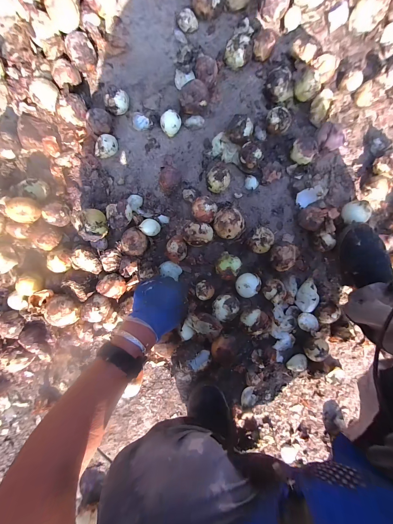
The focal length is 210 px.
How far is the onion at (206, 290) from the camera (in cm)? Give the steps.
Edge pixels: (205, 279), (205, 301)
Physical size ≈ 5.2 cm
Apparent size = 301 − 279 = 22 px
Distance = focal length × physical size ÷ apparent size = 210 × 5.2 ÷ 22 = 49.6 cm
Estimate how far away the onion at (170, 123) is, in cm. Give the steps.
Edge pixels: (170, 109), (170, 137)
Physical size ≈ 6.7 cm
Apparent size = 137 − 109 = 28 px
Distance = focal length × physical size ÷ apparent size = 210 × 6.7 ÷ 28 = 50.2 cm
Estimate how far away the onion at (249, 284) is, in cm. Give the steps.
Edge pixels: (235, 285), (261, 285)
Physical size ≈ 6.4 cm
Apparent size = 261 − 235 = 26 px
Distance = focal length × physical size ÷ apparent size = 210 × 6.4 ÷ 26 = 51.7 cm
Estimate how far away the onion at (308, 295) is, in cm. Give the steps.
Edge pixels: (309, 278), (308, 313)
Physical size ≈ 8.8 cm
Apparent size = √((309 − 308)² + (313 − 278)²) = 35 px
Distance = focal length × physical size ÷ apparent size = 210 × 8.8 ÷ 35 = 52.8 cm
